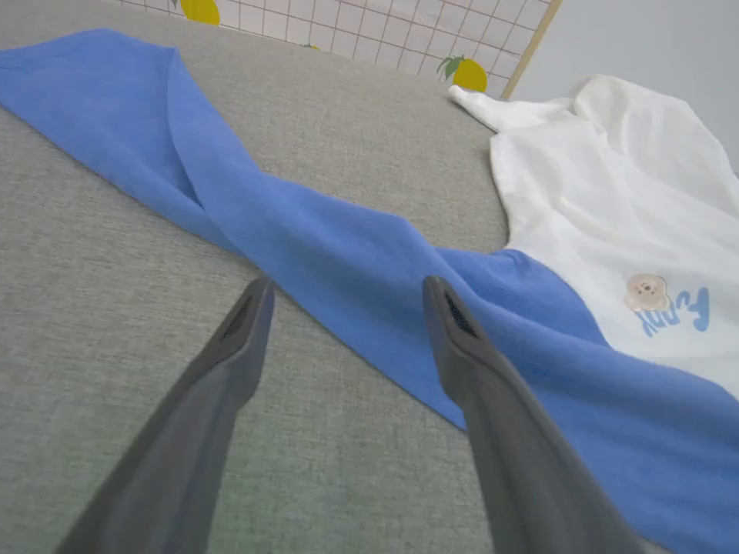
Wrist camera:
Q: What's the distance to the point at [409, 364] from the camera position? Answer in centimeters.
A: Approximately 14.7 cm.
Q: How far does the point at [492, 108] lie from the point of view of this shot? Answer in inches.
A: 12.3 in from the camera.
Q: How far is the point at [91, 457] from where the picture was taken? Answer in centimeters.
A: 10.2 cm or so.
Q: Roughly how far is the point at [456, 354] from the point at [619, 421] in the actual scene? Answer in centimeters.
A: Somewhere around 10.9 cm.
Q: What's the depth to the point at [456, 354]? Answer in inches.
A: It's 3.5 in away.
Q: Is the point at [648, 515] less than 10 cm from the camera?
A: no
